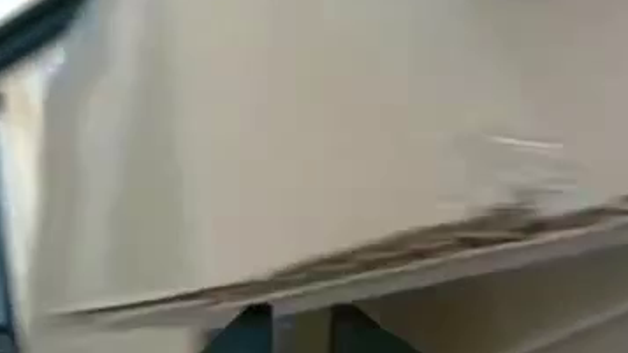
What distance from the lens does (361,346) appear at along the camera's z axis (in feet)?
0.277

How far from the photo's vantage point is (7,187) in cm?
57.8

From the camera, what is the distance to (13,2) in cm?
74.7

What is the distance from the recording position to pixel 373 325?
9.3 centimetres

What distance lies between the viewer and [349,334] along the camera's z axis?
89mm

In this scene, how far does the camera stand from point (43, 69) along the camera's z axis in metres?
0.671
